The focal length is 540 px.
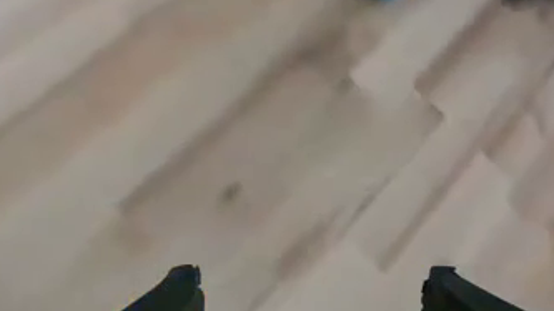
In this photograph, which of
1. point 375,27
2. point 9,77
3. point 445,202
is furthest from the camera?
point 375,27

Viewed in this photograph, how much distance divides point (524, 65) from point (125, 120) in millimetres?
391

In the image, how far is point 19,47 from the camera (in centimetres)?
39.3

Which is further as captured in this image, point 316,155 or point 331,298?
point 316,155

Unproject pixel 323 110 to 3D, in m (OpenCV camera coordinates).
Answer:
(0.038, -0.036, 0.452)

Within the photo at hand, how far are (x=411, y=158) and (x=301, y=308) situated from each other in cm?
16.4

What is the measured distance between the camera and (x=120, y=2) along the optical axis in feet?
1.420

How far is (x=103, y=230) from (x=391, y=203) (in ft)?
0.736

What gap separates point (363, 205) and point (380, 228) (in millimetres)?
23

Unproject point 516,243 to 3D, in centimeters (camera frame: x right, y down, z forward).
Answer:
(20.5, 7.6, 46.1)

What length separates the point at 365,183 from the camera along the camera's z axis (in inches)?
17.23

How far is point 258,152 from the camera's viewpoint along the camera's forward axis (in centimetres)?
41.9

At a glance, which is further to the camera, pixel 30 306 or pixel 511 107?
pixel 511 107

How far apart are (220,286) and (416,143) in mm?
213

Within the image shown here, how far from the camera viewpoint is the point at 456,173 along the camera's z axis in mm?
469

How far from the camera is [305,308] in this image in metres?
0.383

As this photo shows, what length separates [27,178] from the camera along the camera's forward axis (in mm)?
359

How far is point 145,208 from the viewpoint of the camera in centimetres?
37.6

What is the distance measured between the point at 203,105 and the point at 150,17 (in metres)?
0.085

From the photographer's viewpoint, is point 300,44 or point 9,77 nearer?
point 9,77

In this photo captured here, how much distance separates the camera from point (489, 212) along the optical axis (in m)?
0.465

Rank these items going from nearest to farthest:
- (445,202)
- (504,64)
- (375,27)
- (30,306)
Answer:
(30,306), (445,202), (375,27), (504,64)

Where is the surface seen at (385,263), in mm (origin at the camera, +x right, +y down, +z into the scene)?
(84, 84, 416)
